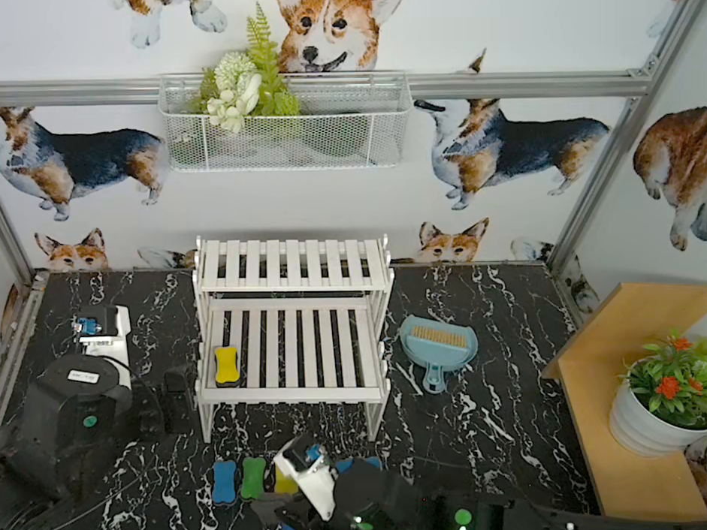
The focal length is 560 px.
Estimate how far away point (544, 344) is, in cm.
111.3
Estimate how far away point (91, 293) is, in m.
1.21
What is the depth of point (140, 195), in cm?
112.7
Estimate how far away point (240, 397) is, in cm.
88.2
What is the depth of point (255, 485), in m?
0.91
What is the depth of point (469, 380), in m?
1.06
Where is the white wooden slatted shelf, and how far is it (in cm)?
(282, 321), 98.2 cm
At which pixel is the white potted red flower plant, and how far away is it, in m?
(668, 401), 0.777 m
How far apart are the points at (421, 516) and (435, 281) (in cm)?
75.7
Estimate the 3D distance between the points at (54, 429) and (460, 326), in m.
0.91
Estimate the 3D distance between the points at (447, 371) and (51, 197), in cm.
84.8
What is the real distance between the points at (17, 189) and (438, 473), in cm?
95.0
